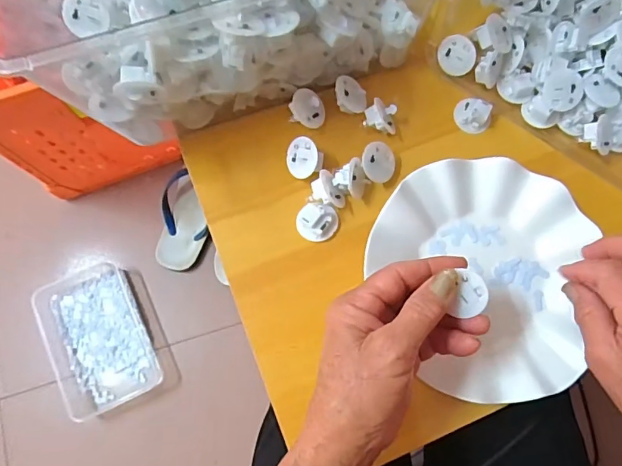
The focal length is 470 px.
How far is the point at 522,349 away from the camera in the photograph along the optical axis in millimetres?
337

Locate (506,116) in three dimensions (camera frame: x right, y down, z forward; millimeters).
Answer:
(172, -102, 397)

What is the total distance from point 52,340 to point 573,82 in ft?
2.85

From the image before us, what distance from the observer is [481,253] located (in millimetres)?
366

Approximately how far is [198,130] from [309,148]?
10.2 cm

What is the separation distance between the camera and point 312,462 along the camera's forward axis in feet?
0.85

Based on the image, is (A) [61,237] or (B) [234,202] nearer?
(B) [234,202]

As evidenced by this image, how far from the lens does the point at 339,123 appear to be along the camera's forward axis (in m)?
0.40

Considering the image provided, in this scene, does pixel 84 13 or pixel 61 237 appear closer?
pixel 84 13

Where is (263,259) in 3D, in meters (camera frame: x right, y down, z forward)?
(-0.036, 0.022, 0.378)

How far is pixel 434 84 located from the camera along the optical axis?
16.07 inches

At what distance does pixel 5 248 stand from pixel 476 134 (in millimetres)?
882

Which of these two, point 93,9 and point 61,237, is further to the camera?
point 61,237

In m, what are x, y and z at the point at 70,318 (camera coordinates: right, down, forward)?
(-0.412, 0.151, 0.875)

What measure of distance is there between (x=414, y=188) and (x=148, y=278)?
65.2 cm

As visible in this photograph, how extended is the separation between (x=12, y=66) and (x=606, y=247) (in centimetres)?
37.7

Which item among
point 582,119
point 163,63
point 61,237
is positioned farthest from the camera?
point 61,237

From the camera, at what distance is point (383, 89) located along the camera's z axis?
1.355ft

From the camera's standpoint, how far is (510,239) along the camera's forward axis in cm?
36.6

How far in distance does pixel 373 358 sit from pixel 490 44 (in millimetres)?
281

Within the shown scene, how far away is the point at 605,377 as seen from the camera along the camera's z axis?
0.888ft

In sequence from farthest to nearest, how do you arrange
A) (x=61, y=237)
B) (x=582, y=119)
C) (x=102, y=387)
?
(x=61, y=237), (x=102, y=387), (x=582, y=119)

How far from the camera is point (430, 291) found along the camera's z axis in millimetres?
279
